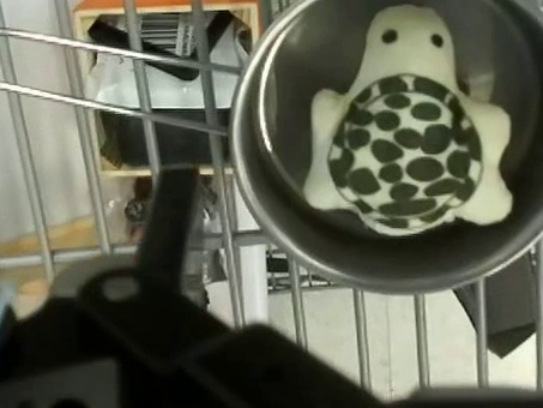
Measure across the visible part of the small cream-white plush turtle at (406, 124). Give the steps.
True size: about 7.1 cm
Edge pixels: (405, 5), (408, 234)
Apparent size = sqrt((408 - 405)^2 + (234 - 5)^2) = 229 px
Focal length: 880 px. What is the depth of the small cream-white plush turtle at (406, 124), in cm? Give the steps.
Distance from the camera = focal length * true size / apparent size = 880 * 7.1 / 229 = 27.3 cm
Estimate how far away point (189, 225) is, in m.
0.135
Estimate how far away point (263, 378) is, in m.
0.090
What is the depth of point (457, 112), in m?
0.270
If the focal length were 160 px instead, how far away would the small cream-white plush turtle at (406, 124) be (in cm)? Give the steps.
Distance from the camera = focal length * true size / apparent size = 160 * 7.1 / 229 = 5.0 cm
